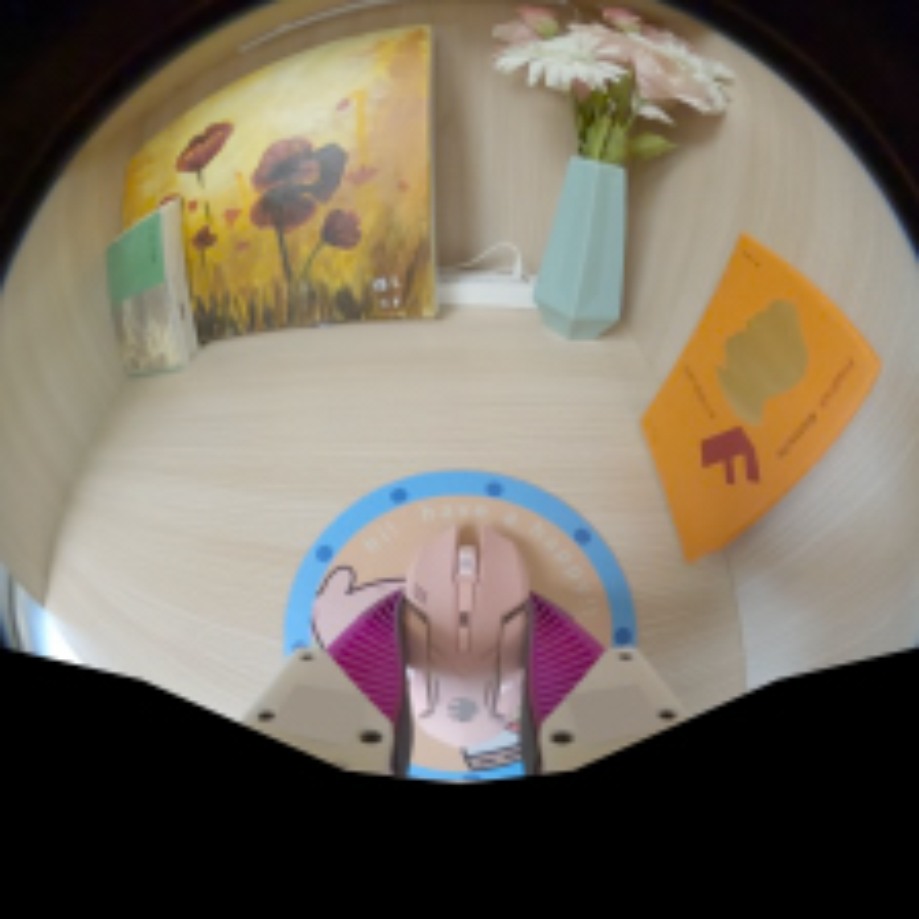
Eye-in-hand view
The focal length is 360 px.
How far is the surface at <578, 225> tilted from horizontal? 84°
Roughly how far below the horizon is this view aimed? 52°
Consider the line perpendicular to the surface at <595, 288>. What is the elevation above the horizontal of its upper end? 7°
